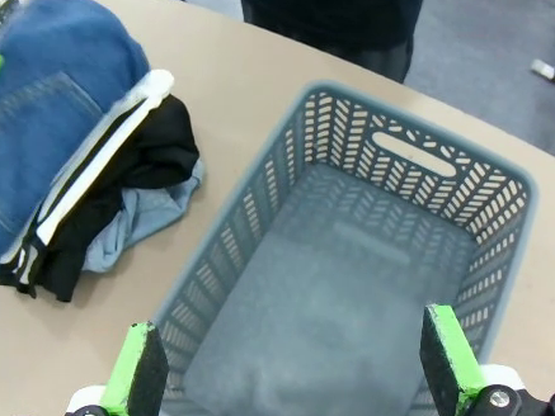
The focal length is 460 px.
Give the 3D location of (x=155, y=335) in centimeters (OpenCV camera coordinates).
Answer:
(-3.7, 3.8, 13.1)

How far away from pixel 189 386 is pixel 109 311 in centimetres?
11.2

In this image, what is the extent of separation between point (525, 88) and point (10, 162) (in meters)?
1.86

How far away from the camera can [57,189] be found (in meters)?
0.38

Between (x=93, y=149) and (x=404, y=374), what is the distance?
0.35 meters

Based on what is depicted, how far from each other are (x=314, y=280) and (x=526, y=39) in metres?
1.91

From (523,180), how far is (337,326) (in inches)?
8.49

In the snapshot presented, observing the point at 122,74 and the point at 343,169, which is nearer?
the point at 122,74

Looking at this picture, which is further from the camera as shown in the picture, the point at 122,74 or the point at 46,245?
the point at 122,74

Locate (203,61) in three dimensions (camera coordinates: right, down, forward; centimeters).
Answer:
(-9.6, -18.8, 57.0)

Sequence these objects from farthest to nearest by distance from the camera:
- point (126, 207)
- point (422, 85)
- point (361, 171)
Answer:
point (422, 85), point (361, 171), point (126, 207)

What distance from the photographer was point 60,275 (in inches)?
15.19

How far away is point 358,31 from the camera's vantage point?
2.200ft

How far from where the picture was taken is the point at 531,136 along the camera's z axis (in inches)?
61.46

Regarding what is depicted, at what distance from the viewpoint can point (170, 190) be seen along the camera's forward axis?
472 mm

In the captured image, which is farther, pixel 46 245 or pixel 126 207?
pixel 126 207

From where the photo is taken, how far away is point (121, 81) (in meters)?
0.41

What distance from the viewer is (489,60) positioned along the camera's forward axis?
171.7 cm

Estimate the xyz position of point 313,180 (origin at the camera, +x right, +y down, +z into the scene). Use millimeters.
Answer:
(37, -29, 488)

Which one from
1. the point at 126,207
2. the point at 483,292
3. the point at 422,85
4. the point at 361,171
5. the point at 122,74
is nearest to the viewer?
the point at 483,292

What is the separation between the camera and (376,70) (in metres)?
0.75

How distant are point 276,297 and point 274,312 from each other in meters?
0.01

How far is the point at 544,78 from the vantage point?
5.521 feet
